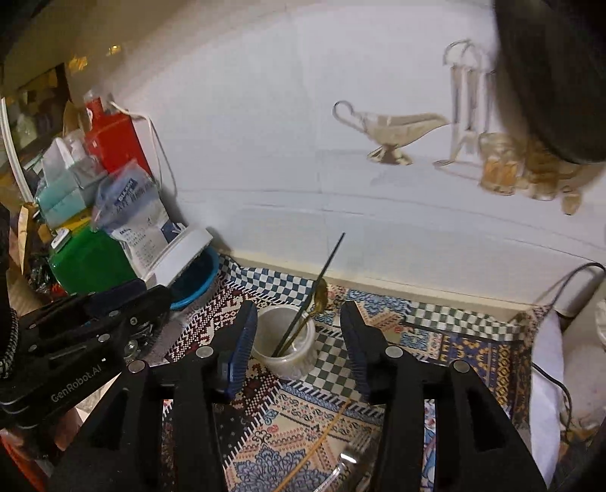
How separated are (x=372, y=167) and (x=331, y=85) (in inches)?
4.44

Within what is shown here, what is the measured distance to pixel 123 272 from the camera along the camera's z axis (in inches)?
15.56

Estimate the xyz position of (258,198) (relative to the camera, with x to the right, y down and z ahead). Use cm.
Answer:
(-6.5, -8.7, 38.7)

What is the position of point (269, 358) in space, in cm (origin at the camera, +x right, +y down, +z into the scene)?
(-3.3, 13.4, 26.6)

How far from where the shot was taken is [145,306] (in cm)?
11.9

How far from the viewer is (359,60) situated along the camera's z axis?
18.2 cm

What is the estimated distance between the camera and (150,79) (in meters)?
0.284

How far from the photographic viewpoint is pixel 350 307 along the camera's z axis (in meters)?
0.111

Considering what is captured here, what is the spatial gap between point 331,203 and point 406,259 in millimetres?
145

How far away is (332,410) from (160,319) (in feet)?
1.195

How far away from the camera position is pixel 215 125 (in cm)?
31.6

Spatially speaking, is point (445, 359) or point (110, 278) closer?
point (445, 359)

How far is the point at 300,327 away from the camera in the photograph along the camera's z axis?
11.63 inches

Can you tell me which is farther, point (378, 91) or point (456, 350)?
point (456, 350)

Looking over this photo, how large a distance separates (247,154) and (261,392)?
369 millimetres

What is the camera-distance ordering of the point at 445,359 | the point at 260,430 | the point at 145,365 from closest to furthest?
the point at 145,365 → the point at 260,430 → the point at 445,359

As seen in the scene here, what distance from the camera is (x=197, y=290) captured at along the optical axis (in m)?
0.427

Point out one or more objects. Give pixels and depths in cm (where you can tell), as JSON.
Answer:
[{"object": "plastic bag", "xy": [132, 204], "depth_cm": 35.7}, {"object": "thin black chopstick", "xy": [326, 265]}, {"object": "gold spoon", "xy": [320, 297], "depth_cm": 27.6}, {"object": "white wall", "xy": [265, 151], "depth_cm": 31.7}, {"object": "patterned tablecloth", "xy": [435, 341], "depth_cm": 31.6}]
